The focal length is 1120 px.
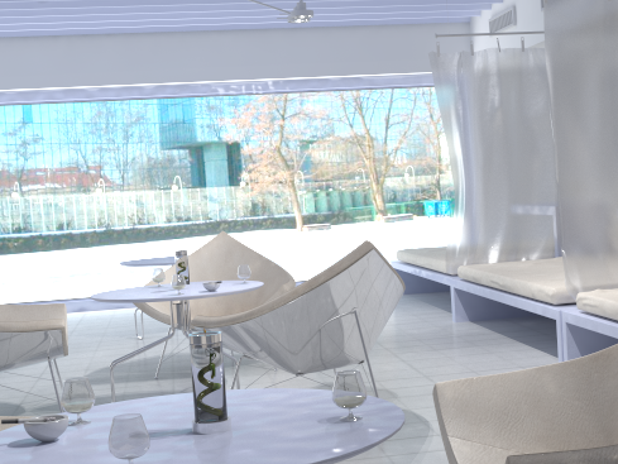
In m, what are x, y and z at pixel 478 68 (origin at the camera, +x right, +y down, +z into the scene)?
(1.17, -1.13, 7.69)

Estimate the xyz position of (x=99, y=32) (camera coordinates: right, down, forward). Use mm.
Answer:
(-1835, -1756, 10091)

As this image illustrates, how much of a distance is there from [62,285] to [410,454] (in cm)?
839

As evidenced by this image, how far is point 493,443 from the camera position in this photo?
8.80 ft

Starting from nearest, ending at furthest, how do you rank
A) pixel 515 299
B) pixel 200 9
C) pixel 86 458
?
pixel 86 458 → pixel 515 299 → pixel 200 9

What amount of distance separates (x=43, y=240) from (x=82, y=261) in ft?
1.45

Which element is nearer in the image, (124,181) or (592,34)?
(592,34)

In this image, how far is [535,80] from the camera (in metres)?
7.72

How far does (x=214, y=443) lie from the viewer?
6.69 feet

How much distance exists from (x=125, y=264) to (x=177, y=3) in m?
2.17

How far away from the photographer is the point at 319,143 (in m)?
12.2

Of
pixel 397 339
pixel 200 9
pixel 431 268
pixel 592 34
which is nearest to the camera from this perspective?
pixel 592 34

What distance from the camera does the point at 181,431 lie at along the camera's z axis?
2.16m

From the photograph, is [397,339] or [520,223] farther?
[520,223]

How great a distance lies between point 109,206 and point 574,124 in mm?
7289

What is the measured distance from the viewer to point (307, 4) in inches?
364

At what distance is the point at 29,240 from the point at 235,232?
83.0 inches

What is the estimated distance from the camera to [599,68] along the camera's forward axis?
551 cm

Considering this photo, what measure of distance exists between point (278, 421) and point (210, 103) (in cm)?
1004

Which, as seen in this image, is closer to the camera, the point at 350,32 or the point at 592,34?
the point at 592,34

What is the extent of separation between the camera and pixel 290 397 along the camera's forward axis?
243 cm

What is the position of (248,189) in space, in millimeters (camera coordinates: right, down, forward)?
(-641, -458, 12099)

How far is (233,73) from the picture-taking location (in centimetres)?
1027
